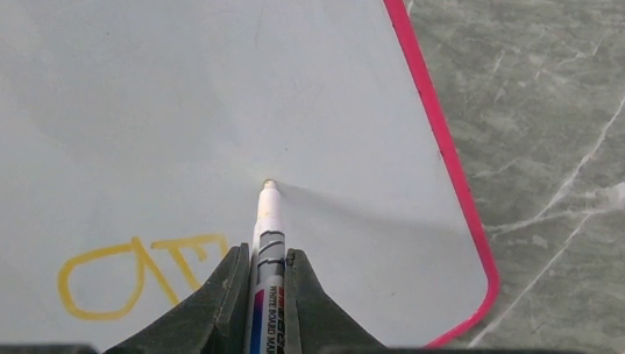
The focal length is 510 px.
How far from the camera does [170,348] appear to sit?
76mm

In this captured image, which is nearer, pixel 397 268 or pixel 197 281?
pixel 197 281

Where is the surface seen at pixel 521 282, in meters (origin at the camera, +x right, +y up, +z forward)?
(0.117, -0.059, 0.287)

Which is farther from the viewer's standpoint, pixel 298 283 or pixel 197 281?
pixel 197 281

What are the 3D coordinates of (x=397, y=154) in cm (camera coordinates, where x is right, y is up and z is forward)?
(3.3, 0.9, 20.2)

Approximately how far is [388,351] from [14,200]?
0.542ft

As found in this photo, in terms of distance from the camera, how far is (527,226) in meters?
0.297

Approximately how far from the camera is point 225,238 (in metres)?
0.194

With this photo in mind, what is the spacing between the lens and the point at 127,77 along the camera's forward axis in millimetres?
158

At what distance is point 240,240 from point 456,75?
20.3cm

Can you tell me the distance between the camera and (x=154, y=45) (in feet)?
0.515

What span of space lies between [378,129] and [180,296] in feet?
0.334

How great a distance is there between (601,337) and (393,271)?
0.431 ft

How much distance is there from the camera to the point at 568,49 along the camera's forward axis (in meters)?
0.327

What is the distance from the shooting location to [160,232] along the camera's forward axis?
0.603 feet

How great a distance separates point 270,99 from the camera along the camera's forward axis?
176mm

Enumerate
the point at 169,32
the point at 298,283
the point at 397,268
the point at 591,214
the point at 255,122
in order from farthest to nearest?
1. the point at 591,214
2. the point at 397,268
3. the point at 255,122
4. the point at 169,32
5. the point at 298,283

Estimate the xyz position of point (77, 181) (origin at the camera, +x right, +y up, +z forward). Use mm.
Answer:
(-79, -1, 166)

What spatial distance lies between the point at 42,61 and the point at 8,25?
13 mm

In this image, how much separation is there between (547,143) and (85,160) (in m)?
0.261

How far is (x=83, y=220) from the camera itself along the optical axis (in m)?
0.172

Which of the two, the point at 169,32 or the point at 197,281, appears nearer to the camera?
the point at 169,32

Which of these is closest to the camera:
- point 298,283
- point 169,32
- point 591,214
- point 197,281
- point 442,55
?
point 298,283
